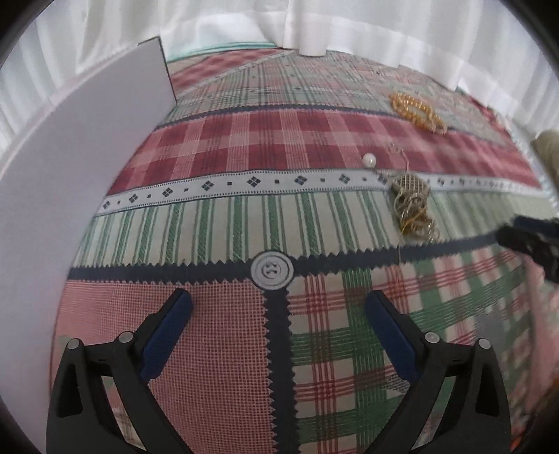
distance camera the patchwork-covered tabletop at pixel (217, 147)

About 16.4 cm.

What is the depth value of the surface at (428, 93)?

About 24.9 cm.

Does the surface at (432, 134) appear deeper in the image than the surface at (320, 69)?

No.

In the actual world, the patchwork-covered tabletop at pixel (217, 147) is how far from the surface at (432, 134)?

About 23.4 cm.

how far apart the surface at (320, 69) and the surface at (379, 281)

About 31.0 cm.

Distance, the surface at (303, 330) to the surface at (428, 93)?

About 41.2 cm.

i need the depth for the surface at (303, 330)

About 10.0 cm.

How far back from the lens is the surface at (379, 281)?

About 11.1 cm.

